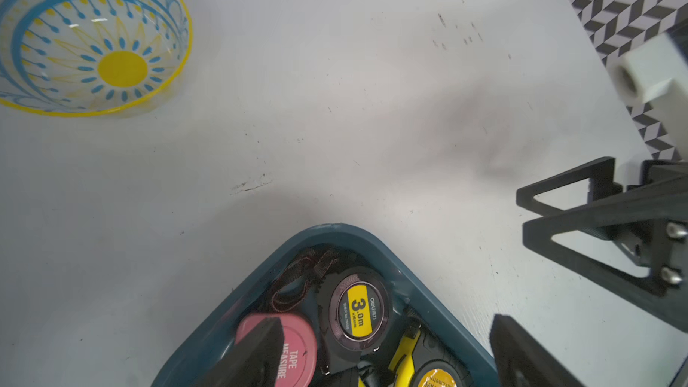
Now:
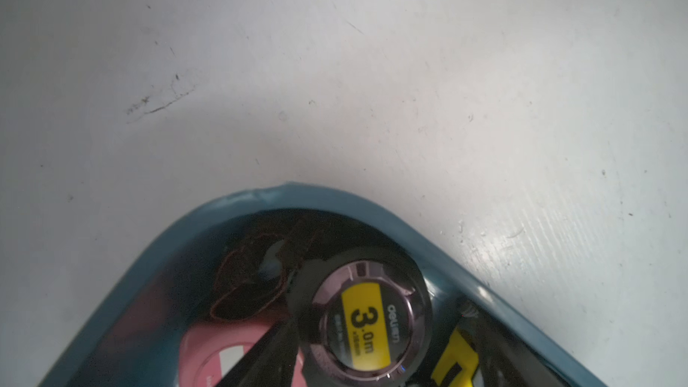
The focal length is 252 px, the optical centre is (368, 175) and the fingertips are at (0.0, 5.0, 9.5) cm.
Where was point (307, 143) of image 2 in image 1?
[326, 216]
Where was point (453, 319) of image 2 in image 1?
[403, 329]
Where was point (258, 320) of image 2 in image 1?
[291, 313]
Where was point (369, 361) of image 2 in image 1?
[360, 331]
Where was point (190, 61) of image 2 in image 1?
[272, 168]
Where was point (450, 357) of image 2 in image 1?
[400, 353]
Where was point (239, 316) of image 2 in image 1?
[282, 309]
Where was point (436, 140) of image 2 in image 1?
[394, 222]
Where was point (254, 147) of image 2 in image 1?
[297, 215]
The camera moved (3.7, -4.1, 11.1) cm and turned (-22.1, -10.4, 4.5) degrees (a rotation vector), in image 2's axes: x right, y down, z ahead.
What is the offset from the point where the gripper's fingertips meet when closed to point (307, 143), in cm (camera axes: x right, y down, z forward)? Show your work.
Same point in image 1: (326, 216)
Lens distortion: small
Corrected for the turn = (326, 216) rotated by (22.1, 10.4, -4.5) degrees = (372, 119)
Parallax in x = 372 − 307 = 65 px
Pixels from centre = 372 − 368 = 4 px
Depth = (focal length × move right − pixels from centre × move ahead) ÷ parallax = (252 × 3.7 − 4 × 11.1) ÷ 65 = (932.4 − 44.4) ÷ 65 = 888 ÷ 65 = 13.7 cm
Right of the camera = (x − centre x) × depth ÷ focal length = (307 − 368) × 13.7 ÷ 252 = -3.3 cm
Down from the camera = (y − centre y) × depth ÷ focal length = (143 − 175) × 13.7 ÷ 252 = -1.7 cm
Offset = (right, down, depth) − fingertips = (-3.3, -1.7, 13.7) − (0.0, 5.0, 9.5) = (-3.3, -6.7, 4.2) cm
Between the fingers? no
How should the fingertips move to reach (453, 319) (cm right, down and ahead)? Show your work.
Same point in image 1: (403, 329)
Lens distortion: small
Corrected for the turn = (403, 329) rotated by (22.1, 10.4, -4.5) degrees = (451, 215)
Parallax in y = 215 − 319 = -104 px
Pixels from centre = 215 − 175 = 40 px
Depth = (focal length × move down − pixels from centre × move ahead) ÷ parallax = (252 × (-4.1) − 40 × 11.1) ÷ (-104) = (-1033.2 − 444) ÷ (-104) = -1477.2 ÷ (-104) = 14.2 cm
Right of the camera ≈ 4.8 cm
Down from the camera ≈ 7.6 cm
Offset = (right, down, depth) − fingertips = (4.8, 7.6, 14.2) − (0.0, 5.0, 9.5) = (4.8, 2.6, 4.7) cm
Between the fingers? no
